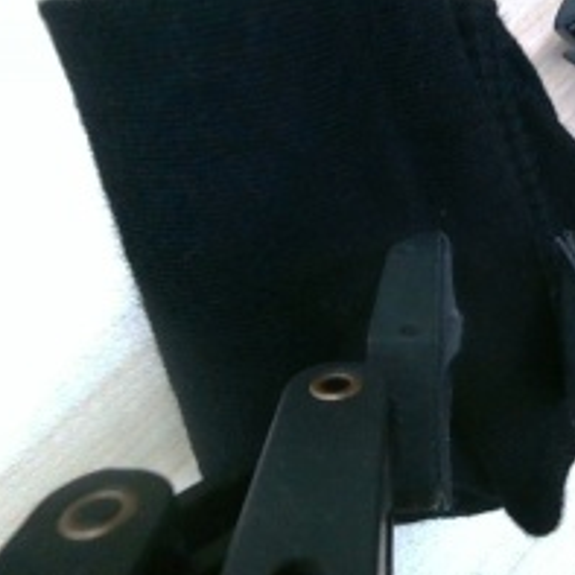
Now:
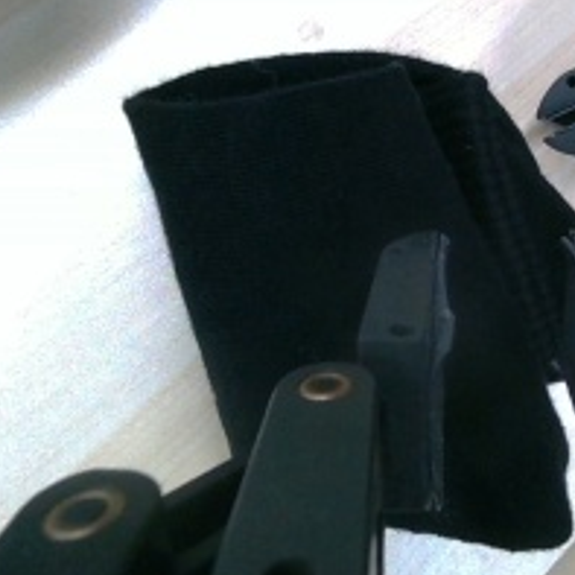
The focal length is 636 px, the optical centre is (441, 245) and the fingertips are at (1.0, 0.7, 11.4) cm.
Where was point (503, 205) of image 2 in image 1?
[516, 161]
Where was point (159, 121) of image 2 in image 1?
[86, 32]
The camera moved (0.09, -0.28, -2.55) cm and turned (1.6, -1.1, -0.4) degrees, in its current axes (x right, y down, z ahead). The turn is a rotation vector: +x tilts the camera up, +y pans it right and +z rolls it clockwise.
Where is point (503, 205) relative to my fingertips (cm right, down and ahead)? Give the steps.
In image 1: (516, 161)
Lens distortion: small
Corrected for the turn = (516, 161) rotated by (-1.6, 1.1, 0.4) degrees = (529, 179)
Parallax in x = 529 - 503 = 26 px
Pixels from centre = 529 - 441 = 88 px
Depth = (focal length * move right - pixels from centre * move ahead) / parallax = (636 * 0.09 - 88 * (-2.55)) / 26 = (57.24 - (-224.4)) / 26 = 281.64 / 26 = 10.8 cm
Right of the camera = (x - centre x) * depth / focal length = (503 - 441) * 10.8 / 636 = 1.1 cm
Down from the camera = (y - centre y) * depth / focal length = (205 - 245) * 10.8 / 636 = -0.7 cm
From the fingertips = (right, down, depth) - fingertips = (1.1, -0.7, 10.8) - (1.0, 0.7, 11.4) = (0.1, -1.4, -0.6) cm
Between the fingers? maybe
